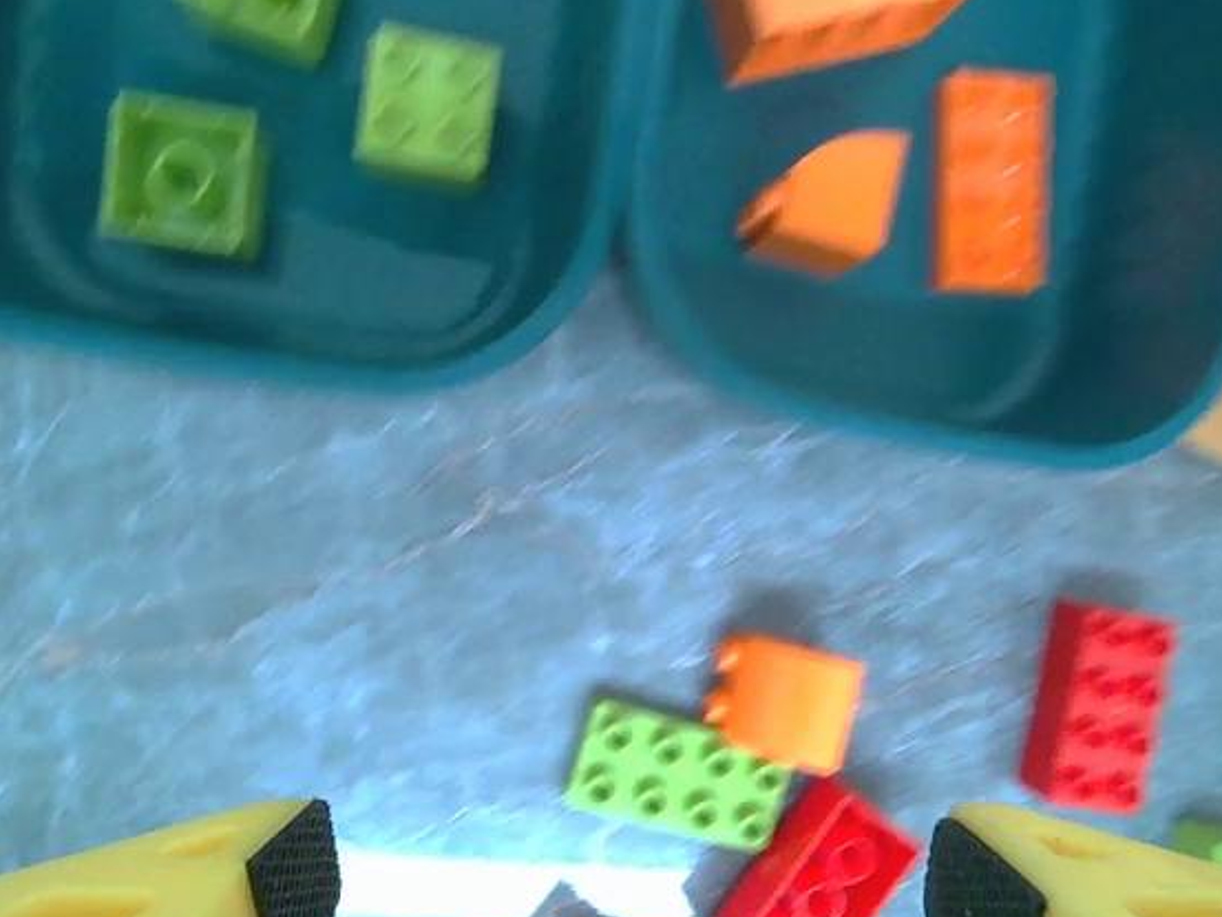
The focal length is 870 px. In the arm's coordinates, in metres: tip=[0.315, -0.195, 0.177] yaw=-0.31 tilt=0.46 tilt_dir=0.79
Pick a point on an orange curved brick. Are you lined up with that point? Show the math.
Orange curved brick: at (820, 219)
Going straight down, the gripper lands at: (514, 617)
Gap right in the picture ~ 0.081 m
Gap up in the picture ~ 0.108 m
Picture right, in the arm's axes = (cos(yaw), sin(yaw)) = (cos(-0.31), sin(-0.31)) = (0.952, -0.305)
Picture up, in the arm's axes = (-sin(yaw), cos(yaw)) = (0.305, 0.952)
Move = gap right * picture right + gap up * picture up = 0.081 * (0.952, -0.305) + 0.108 * (0.305, 0.952) = (0.110, 0.078) m
New position = tip + move = (0.315, -0.195) + (0.110, 0.078) = (0.425, -0.117) m
Length of the move = sqrt(0.110**2 + 0.078**2) = 0.135 m
Lined up (within 0.02 m)? 0.135 >= 0.02, so no
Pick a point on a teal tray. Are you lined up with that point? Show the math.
Teal tray: at (390, 286)
Going straight down, the gripper lands at: (514, 617)
Gap right in the picture ~ -0.033 m
Gap up in the picture ~ 0.096 m
Picture right, in the arm's axes = (cos(yaw), sin(yaw)) = (cos(-0.31), sin(-0.31)) = (0.952, -0.305)
Picture up, in the arm's axes = (-sin(yaw), cos(yaw)) = (0.305, 0.952)
Move = gap right * picture right + gap up * picture up = -0.033 * (0.952, -0.305) + 0.096 * (0.305, 0.952) = (-0.002, 0.101) m
New position = tip + move = (0.315, -0.195) + (-0.002, 0.101) = (0.313, -0.094) m
Length of the move = sqrt((-0.002)**2 + 0.101**2) = 0.101 m
Lined up (within 0.02 m)? 0.101 >= 0.02, so no
